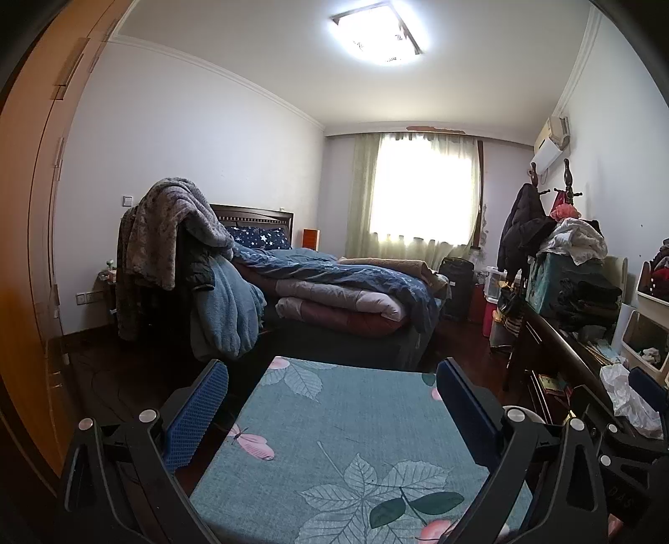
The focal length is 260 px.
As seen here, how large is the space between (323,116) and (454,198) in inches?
88.53

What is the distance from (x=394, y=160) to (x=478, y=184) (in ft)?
4.026

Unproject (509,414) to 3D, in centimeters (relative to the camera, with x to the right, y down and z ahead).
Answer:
(6.2, 4.4, 6.4)

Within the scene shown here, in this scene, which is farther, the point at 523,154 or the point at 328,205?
the point at 328,205

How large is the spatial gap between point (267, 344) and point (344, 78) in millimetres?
2741

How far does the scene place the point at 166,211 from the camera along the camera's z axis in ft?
2.068

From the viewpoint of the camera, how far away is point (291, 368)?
68.8 cm

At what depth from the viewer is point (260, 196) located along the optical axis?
9.337 feet

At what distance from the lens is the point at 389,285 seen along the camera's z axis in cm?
94.1

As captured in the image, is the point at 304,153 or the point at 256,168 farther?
the point at 304,153

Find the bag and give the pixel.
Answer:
[627, 398]

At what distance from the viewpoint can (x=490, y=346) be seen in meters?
2.162

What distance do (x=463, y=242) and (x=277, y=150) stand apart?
2686 mm

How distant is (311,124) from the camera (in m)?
3.325

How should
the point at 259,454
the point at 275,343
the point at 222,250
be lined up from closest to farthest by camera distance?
the point at 259,454 → the point at 222,250 → the point at 275,343

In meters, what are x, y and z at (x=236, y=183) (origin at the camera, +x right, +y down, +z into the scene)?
(-1.024, -1.132, 2.499)

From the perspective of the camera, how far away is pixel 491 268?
241.0 centimetres

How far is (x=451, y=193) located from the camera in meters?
2.976
